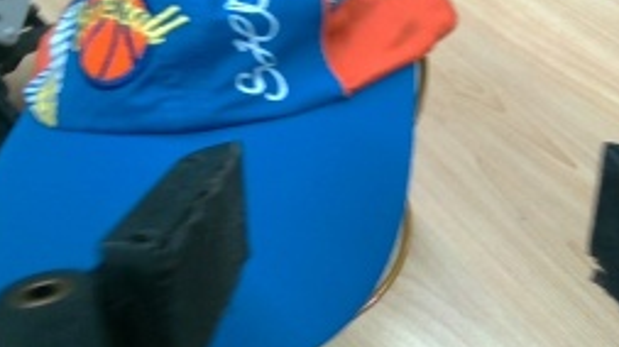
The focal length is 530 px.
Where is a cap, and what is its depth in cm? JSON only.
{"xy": [265, 13], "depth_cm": 14.9}
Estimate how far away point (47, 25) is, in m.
0.426
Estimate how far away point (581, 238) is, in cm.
37.8
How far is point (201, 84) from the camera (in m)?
0.148
